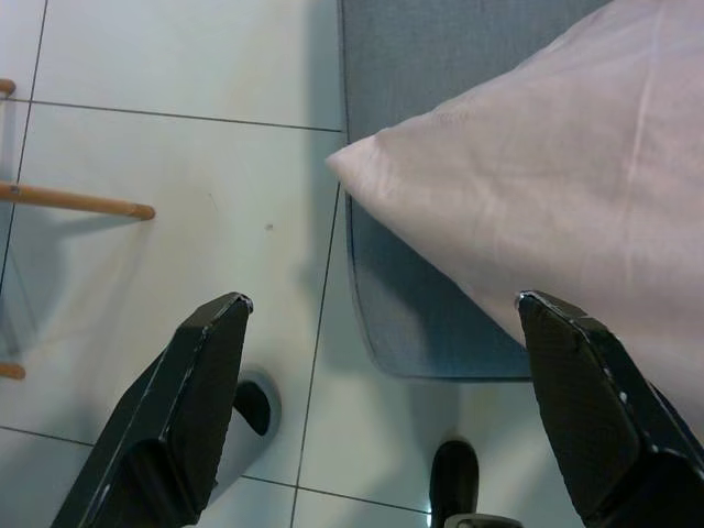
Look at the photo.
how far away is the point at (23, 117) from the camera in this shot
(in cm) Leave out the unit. 84.9
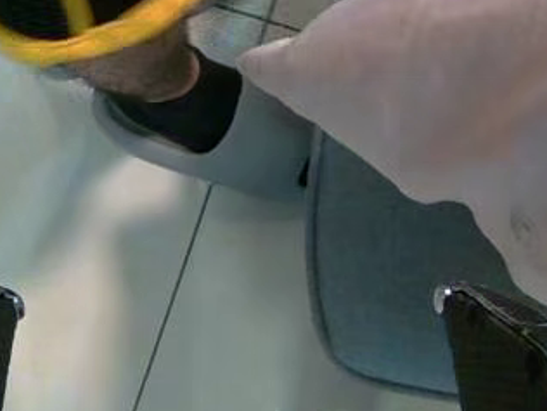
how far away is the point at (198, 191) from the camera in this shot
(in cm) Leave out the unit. 75.9
